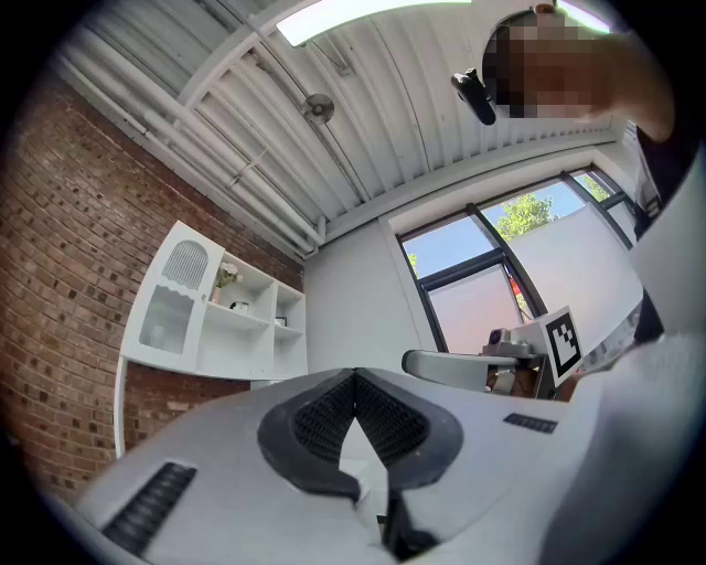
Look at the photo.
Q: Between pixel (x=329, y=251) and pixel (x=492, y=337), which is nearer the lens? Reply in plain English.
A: Between pixel (x=329, y=251) and pixel (x=492, y=337), the nearer to the camera turns out to be pixel (x=492, y=337).
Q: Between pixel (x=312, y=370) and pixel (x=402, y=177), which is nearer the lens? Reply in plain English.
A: Between pixel (x=312, y=370) and pixel (x=402, y=177), the nearer to the camera turns out to be pixel (x=312, y=370).
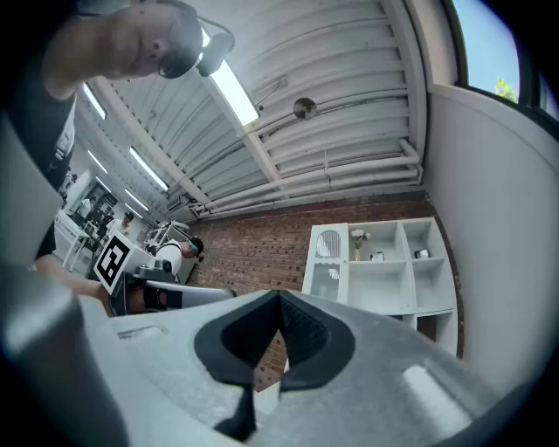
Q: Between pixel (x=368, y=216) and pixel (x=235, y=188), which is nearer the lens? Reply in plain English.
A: Between pixel (x=368, y=216) and pixel (x=235, y=188), the nearer to the camera turns out to be pixel (x=368, y=216).
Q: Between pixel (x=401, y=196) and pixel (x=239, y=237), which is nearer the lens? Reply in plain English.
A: Between pixel (x=401, y=196) and pixel (x=239, y=237), the nearer to the camera turns out to be pixel (x=401, y=196).
